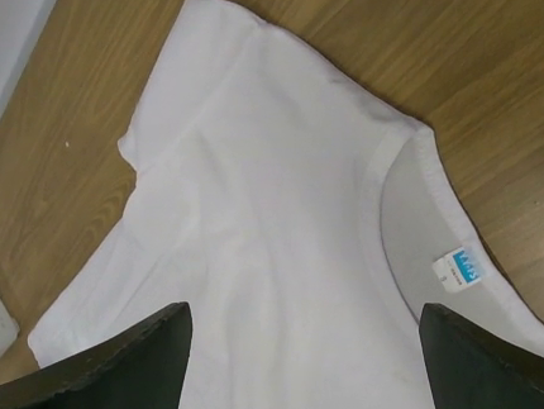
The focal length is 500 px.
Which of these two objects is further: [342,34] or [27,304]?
[27,304]

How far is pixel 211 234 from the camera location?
0.455 metres

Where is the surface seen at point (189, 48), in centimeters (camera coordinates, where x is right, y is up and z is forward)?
(-6.6, 12.3, 40.0)

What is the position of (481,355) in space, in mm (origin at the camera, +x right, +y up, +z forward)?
(42, -30, 95)

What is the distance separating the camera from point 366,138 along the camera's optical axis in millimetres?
341

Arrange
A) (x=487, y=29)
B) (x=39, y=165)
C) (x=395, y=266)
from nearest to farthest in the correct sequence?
(x=487, y=29) < (x=395, y=266) < (x=39, y=165)

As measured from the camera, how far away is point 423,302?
0.354m

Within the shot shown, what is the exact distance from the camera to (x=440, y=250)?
335mm

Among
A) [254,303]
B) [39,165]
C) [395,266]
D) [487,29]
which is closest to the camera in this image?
[487,29]

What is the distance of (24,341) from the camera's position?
71.8cm

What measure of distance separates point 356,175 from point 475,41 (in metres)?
0.116

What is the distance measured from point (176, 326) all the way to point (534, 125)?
0.825 ft

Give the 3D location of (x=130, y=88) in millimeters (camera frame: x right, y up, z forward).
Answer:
(-139, 114, 496)

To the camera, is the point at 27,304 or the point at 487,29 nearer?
the point at 487,29

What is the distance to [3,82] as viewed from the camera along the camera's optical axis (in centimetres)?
60.1

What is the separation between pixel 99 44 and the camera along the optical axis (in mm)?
508

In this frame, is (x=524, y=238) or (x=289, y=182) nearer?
(x=524, y=238)

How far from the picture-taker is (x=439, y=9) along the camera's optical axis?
301 mm

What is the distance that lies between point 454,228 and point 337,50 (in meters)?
0.147

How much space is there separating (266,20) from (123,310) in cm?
37.0

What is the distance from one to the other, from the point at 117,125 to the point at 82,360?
17.82 inches

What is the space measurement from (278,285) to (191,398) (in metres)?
0.201

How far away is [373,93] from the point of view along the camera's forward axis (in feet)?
1.103
